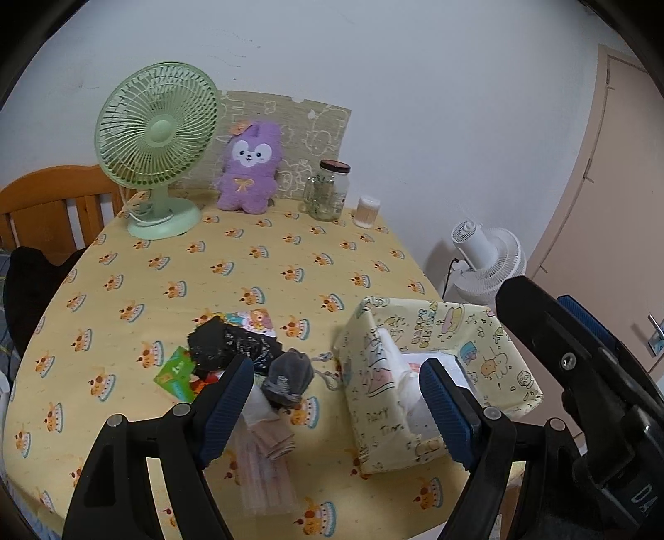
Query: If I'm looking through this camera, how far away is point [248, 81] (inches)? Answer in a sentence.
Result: Measured from the camera, point [248, 81] is 16.7 in away.
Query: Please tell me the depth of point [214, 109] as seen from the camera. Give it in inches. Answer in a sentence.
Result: Seen from the camera, point [214, 109] lies at a depth of 11.9 in.
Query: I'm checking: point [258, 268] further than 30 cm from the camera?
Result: Yes
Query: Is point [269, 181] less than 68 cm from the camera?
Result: Yes
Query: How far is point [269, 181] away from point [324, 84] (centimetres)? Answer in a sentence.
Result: The real-world distance between point [269, 181] and point [324, 84] is approximately 28.8 cm.
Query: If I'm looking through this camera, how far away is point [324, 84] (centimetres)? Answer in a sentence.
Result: The distance from the camera to point [324, 84] is 47.1 cm.
